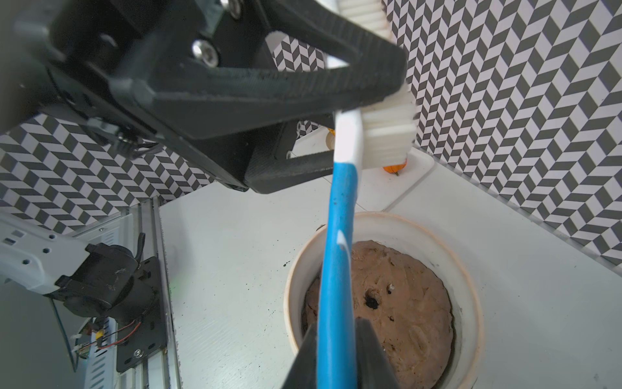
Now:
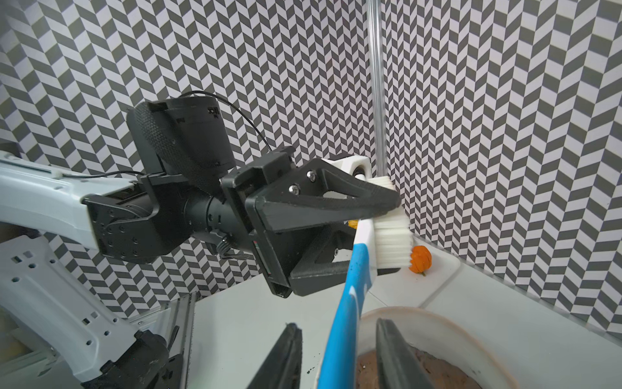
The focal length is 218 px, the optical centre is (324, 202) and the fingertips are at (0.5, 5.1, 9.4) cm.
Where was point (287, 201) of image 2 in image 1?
[198, 89]
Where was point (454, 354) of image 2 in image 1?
[418, 251]
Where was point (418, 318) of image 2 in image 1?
[390, 221]
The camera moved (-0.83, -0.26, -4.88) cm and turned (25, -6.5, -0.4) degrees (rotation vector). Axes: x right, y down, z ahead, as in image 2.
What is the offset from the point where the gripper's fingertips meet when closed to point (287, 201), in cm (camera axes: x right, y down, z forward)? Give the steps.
In image 1: (198, 89)
Lens distortion: small
With the camera's turn undone = (198, 89) rotated by (-25, 6.5, 0.4) degrees = (241, 195)
Shift in x = 241 - 287 = -46 px
Pixels from centre = 241 - 324 = -83 px
Depth = (focal length * move right - pixels from centre * move ahead) / shift = (218 * (-0.83) - (-83) * (-4.88)) / (-46) = (-180.94 - 405.04) / (-46) = -585.98 / (-46) = 12.7 cm
Right of the camera = (x - centre x) * depth / focal length = (287 - 324) * 12.7 / 218 = -2.2 cm
Down from the camera = (y - centre y) * depth / focal length = (201 - 202) * 12.7 / 218 = -0.1 cm
Offset = (right, down, depth) - fingertips = (-2.2, -0.1, 12.7) - (0.5, 5.1, 9.4) = (-2.7, -5.2, 3.3) cm
Between the fingers? no
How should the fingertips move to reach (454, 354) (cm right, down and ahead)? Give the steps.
In image 1: (418, 251)
Lens distortion: small, but non-square pixels can throw off triangulation
Estimated depth ~ 26.1 cm
Right of the camera ~ 15.5 cm
Down from the camera ~ 17.1 cm
Offset = (right, down, depth) - fingertips = (15.5, 17.1, 26.1) - (0.5, 5.1, 9.4) = (15.0, 12.0, 16.7) cm
Between the fingers? no
